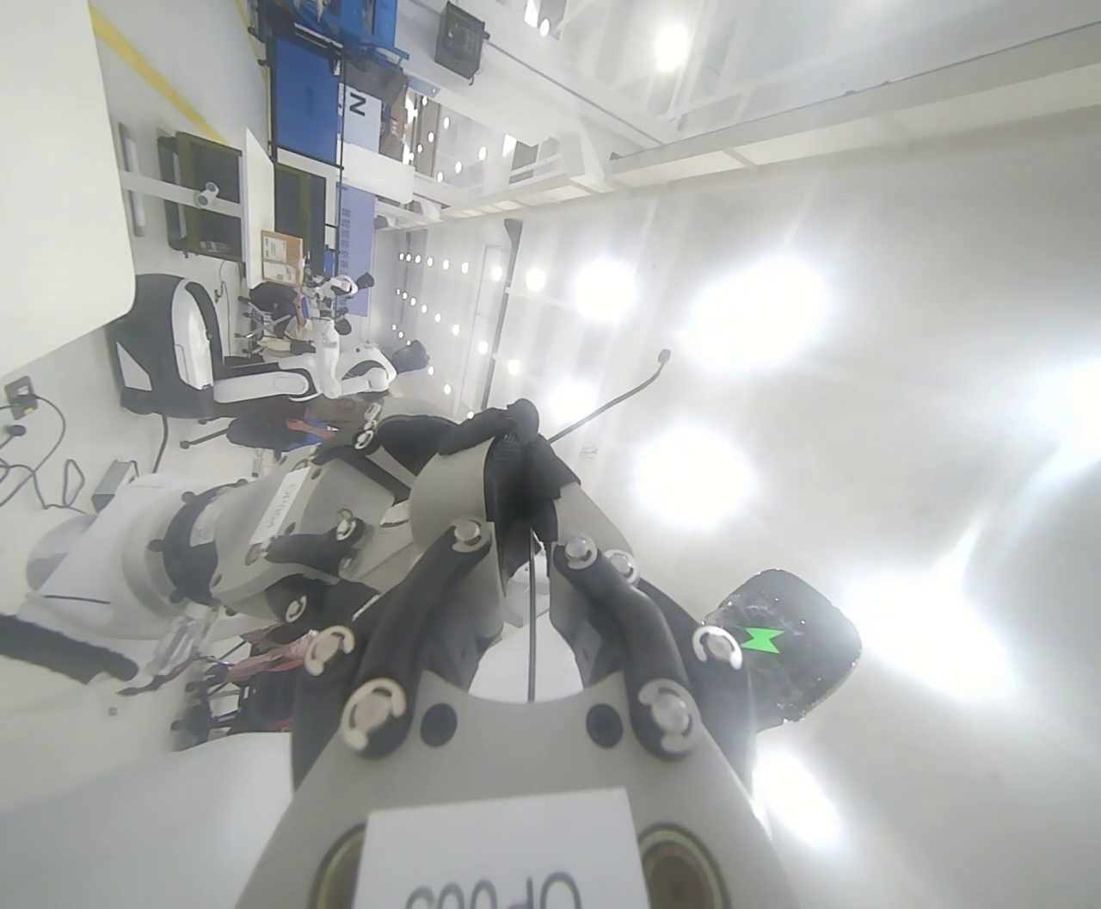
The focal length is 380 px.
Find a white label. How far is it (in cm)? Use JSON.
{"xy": [568, 850], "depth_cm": 4.9}
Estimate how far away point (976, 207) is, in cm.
251.6
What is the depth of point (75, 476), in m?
1.531
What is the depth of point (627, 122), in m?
4.510
